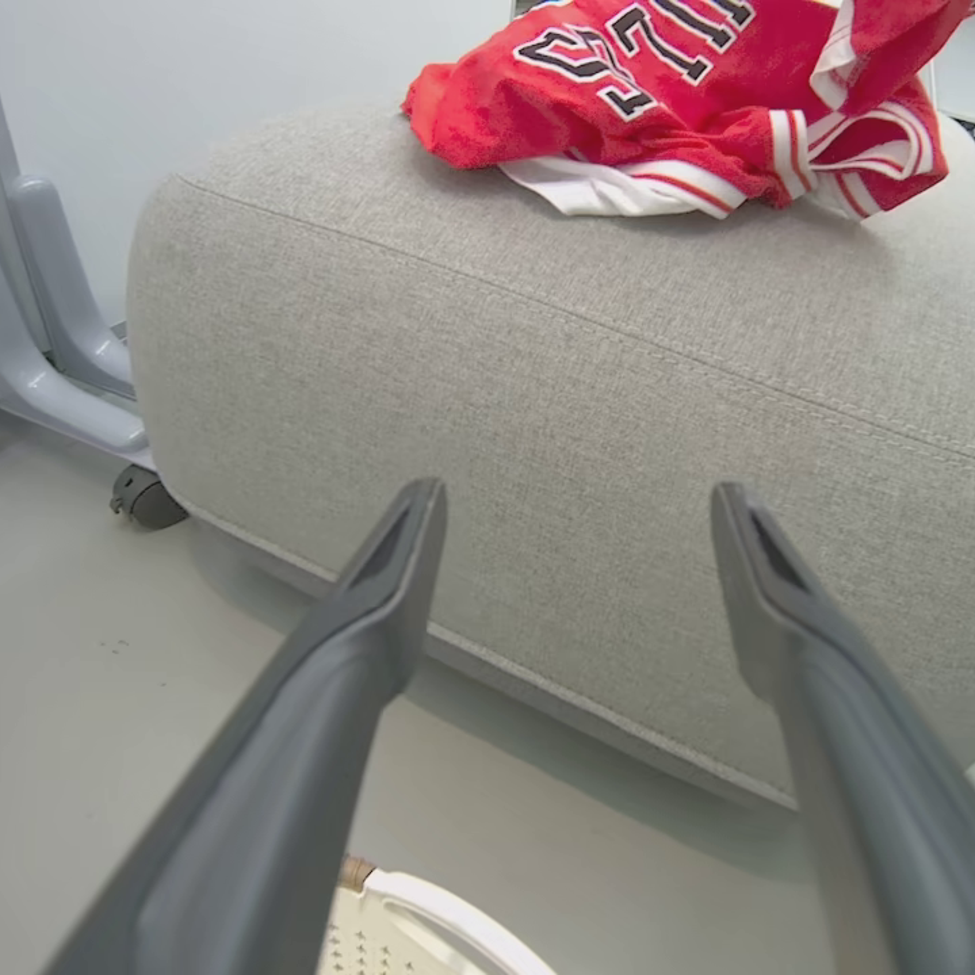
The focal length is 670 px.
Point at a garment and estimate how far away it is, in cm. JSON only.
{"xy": [656, 106], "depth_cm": 30.2}
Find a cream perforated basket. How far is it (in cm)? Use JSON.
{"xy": [402, 929], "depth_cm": 27.9}
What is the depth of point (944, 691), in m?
0.289
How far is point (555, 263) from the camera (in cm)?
30.8
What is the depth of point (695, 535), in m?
0.292
